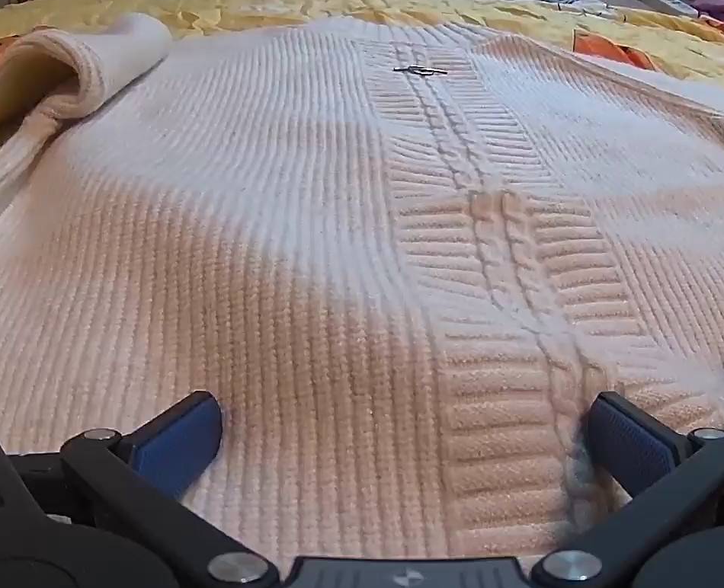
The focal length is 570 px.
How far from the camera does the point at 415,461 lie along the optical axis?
14.3cm

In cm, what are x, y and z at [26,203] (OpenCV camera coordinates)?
(-15.3, -3.8, 22.6)

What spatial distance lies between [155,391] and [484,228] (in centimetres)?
13.6

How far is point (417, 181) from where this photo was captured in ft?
0.827

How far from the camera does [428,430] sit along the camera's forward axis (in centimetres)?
14.8

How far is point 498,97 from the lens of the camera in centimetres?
35.7

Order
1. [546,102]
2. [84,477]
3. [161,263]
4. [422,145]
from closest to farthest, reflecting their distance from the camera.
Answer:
[84,477] < [161,263] < [422,145] < [546,102]

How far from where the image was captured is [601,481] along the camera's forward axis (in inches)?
5.43

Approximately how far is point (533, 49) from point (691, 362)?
33.5cm

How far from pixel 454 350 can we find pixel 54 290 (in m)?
0.138

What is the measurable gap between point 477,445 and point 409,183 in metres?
0.138

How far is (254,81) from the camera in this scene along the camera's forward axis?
34.8 cm

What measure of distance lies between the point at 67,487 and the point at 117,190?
0.160 m

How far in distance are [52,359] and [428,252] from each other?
0.440 ft

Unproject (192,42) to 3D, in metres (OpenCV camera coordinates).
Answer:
(-0.140, -0.201, 0.419)

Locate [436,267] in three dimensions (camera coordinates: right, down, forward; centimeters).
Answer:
(2.6, -0.9, 19.9)

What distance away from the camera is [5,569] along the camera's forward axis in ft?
0.174

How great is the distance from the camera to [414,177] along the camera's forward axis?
254mm

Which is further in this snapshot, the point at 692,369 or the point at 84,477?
the point at 692,369

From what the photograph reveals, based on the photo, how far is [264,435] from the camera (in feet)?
0.491

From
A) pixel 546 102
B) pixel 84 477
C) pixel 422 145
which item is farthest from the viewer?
pixel 546 102

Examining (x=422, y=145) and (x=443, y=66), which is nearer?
(x=422, y=145)

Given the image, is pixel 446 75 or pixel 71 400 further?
pixel 446 75
